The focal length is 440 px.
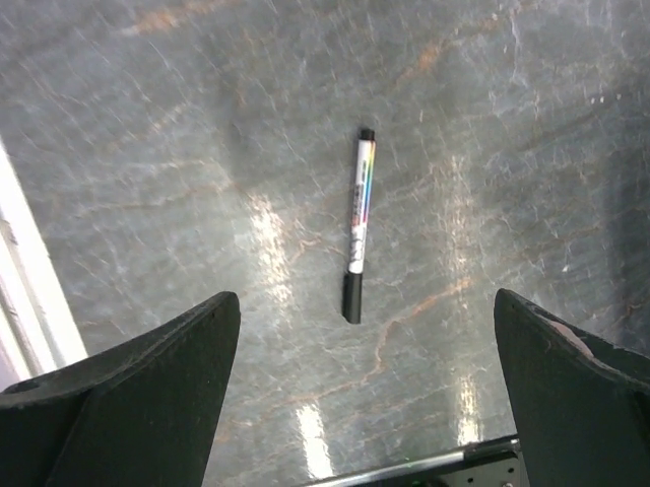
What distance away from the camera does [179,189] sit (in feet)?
0.978

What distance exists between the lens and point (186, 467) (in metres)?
0.111

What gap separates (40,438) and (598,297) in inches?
15.54

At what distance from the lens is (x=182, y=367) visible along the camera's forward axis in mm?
109

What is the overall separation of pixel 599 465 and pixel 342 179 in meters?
0.249

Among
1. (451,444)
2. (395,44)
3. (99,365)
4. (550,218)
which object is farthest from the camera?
(451,444)

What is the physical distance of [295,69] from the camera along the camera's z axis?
0.279 metres

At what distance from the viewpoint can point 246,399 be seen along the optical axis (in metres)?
0.353

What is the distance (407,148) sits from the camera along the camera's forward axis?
300mm

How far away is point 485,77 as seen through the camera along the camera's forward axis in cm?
28.8

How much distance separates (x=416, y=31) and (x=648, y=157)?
0.207 m

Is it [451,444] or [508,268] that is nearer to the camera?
[508,268]

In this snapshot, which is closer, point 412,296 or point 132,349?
point 132,349

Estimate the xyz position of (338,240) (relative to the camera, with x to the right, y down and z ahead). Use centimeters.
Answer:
(1.1, -0.2, 31.7)

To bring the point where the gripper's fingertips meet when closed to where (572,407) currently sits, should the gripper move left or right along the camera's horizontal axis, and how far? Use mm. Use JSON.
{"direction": "right", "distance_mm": 36}

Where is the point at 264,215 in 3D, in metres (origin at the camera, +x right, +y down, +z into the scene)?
(-0.041, -0.019, 0.308)

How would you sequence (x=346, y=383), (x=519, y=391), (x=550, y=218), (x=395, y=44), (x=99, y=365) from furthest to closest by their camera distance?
(x=346, y=383)
(x=550, y=218)
(x=395, y=44)
(x=519, y=391)
(x=99, y=365)

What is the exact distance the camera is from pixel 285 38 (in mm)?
273

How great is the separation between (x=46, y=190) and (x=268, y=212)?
5.40 inches

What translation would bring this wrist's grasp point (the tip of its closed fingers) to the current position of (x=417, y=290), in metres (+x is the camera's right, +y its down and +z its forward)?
(0.059, 0.017, 0.186)

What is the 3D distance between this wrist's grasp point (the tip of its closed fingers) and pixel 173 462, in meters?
0.073

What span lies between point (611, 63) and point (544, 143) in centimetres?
7.1

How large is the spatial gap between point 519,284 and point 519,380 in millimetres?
248

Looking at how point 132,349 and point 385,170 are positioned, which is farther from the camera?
point 385,170

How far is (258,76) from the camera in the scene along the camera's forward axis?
0.917ft

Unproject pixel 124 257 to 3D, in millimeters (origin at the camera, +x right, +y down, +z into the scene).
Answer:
(-134, 9, 310)

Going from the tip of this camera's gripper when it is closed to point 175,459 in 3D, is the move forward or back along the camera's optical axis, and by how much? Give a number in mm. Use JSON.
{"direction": "back", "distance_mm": 43}
